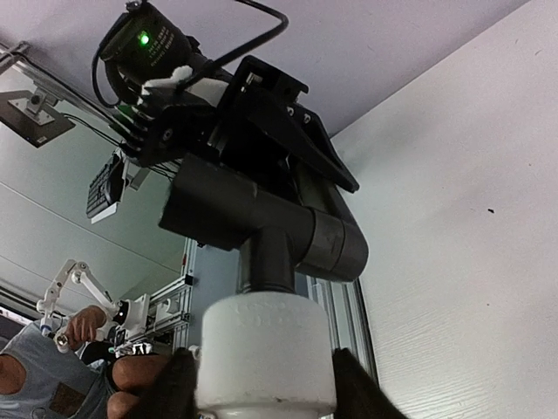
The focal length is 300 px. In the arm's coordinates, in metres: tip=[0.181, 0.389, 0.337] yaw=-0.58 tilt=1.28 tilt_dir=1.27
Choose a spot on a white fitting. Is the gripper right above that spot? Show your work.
White fitting: pixel (266, 367)
Where the gripper would land: (279, 360)
Gap right in the picture ≈ 0.019 m, after correcting for the viewing angle (in raw pixels, the point is left of the landing spot)
Gap up in the picture ≈ -0.009 m
Picture right, in the arm's axes = (cos(yaw), sin(yaw)) = (cos(-0.58), sin(-0.58)) = (0.836, -0.548)
Picture up, in the arm's axes = (-sin(yaw), cos(yaw)) = (0.548, 0.836)
Move = gap right × picture right + gap up × picture up = 0.019 × (0.836, -0.548) + (-0.009) × (0.548, 0.836) = (0.011, -0.018) m
New position = tip + move = (0.181, 0.389) + (0.011, -0.018) = (0.192, 0.371) m
Distance to move = √(0.011² + (-0.018)²) = 0.021 m
Lined up (within 0.02 m)? 0.021 ≥ 0.02, so no
